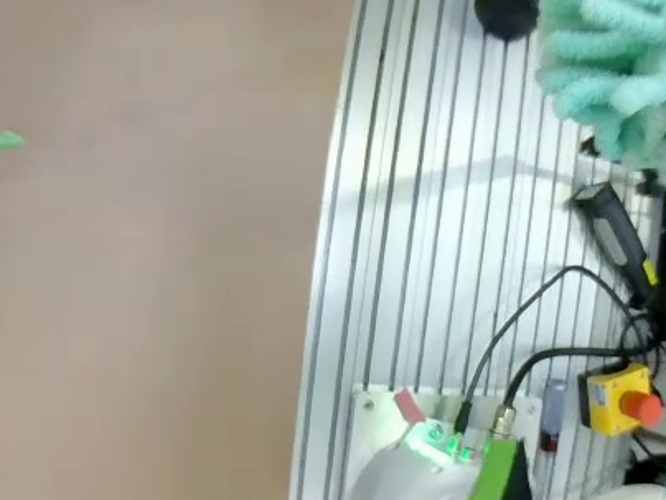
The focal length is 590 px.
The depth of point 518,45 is 58.7 cm.
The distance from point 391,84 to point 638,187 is 31.3 cm.
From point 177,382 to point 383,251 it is 21.8 cm.
